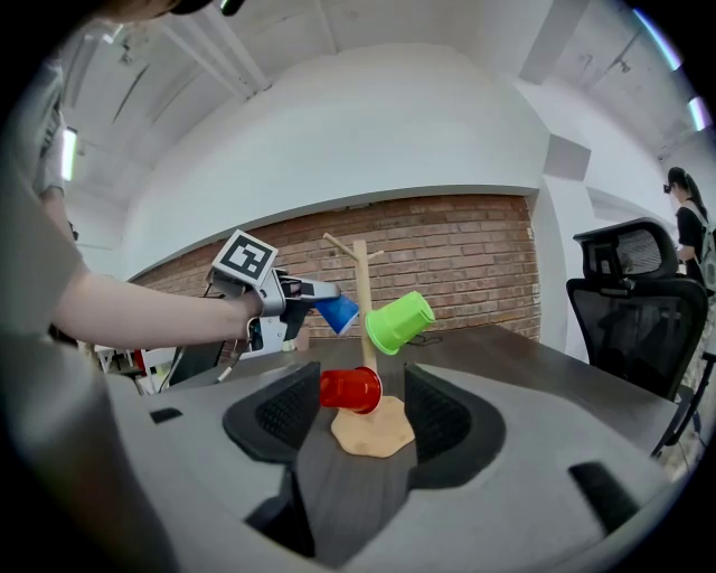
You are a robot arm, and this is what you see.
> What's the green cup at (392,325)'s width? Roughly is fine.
5 centimetres
